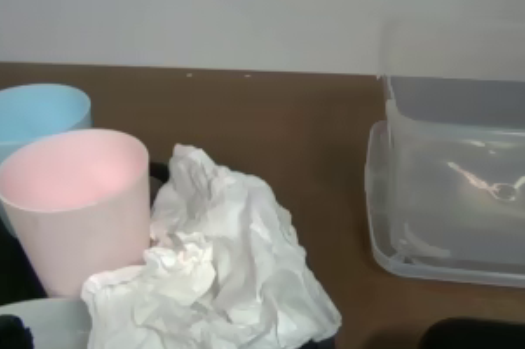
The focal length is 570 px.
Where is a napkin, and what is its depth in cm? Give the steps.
Location: (210, 290)
Edges: (91, 323), (291, 223)
Apparent span = √((291 - 91)² + (323 - 223)²) = 224 px
True span ≈ 10.9 cm
Distance from the camera = focal length × true span / apparent span = 570 × 10.9 / 224 = 27.7 cm
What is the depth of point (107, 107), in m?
0.548
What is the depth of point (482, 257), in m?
0.349
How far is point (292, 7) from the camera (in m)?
0.595
